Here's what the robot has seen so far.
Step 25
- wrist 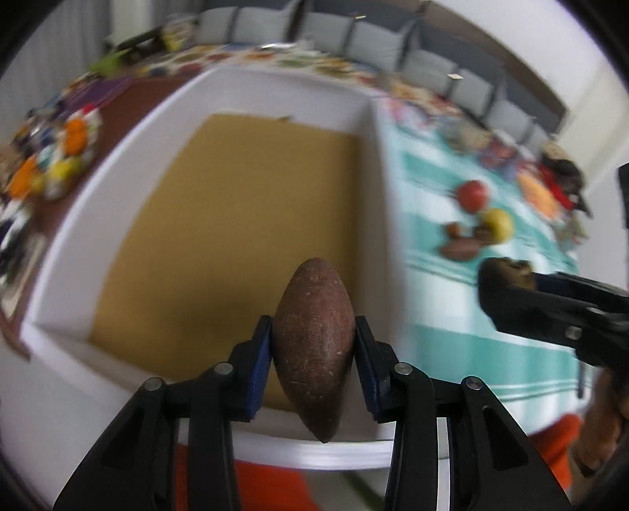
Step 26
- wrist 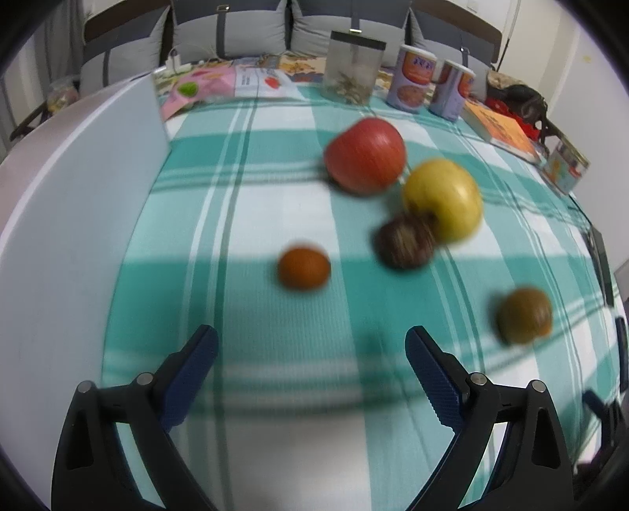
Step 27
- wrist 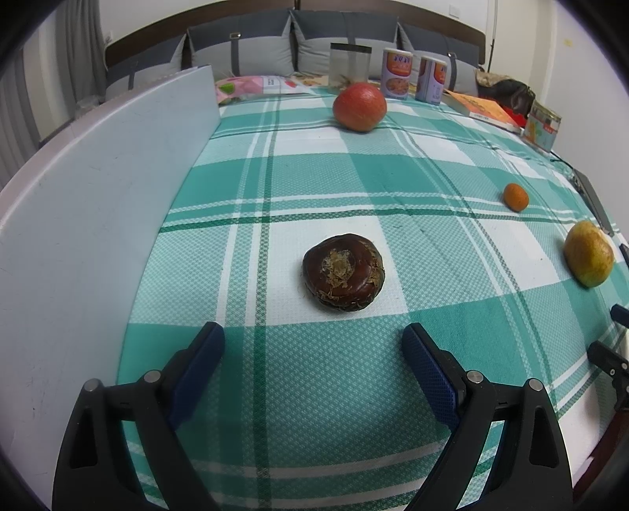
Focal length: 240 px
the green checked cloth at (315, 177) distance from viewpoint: 20 cm
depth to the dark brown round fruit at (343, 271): 11 cm
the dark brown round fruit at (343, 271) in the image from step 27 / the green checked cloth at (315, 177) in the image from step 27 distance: 12 cm
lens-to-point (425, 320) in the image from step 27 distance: 12 cm
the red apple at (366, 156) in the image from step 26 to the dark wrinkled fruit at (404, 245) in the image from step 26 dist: 7 cm
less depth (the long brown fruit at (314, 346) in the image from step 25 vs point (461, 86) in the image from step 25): the long brown fruit at (314, 346) in the image from step 25
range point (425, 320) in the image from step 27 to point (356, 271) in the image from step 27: 5 cm
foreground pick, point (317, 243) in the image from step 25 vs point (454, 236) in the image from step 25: point (317, 243) in the image from step 25
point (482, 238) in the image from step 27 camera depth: 16 cm
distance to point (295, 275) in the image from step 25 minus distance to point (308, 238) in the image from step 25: -17 cm
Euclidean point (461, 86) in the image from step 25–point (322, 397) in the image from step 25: 151 cm
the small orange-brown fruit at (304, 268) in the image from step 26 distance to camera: 13 cm
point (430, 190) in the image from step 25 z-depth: 40 cm
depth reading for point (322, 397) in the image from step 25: 9 cm
